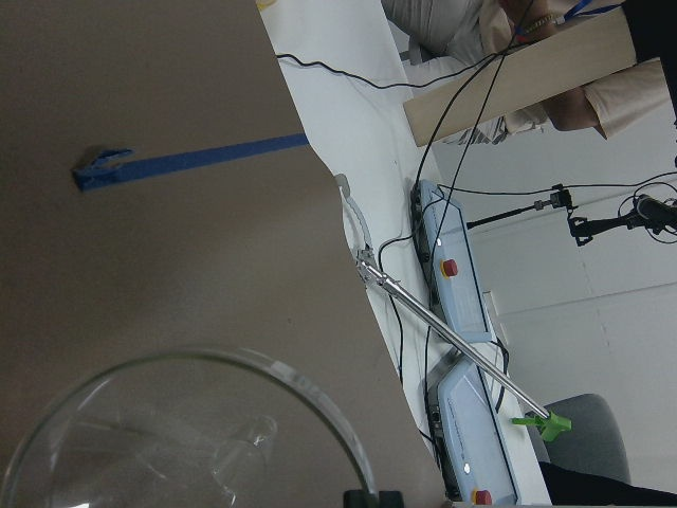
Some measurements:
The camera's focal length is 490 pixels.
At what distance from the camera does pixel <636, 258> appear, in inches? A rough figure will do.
72 in.

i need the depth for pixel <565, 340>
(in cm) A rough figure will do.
203 cm.

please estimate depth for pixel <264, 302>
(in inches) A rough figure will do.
13 in.

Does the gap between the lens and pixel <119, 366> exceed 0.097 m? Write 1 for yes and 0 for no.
1

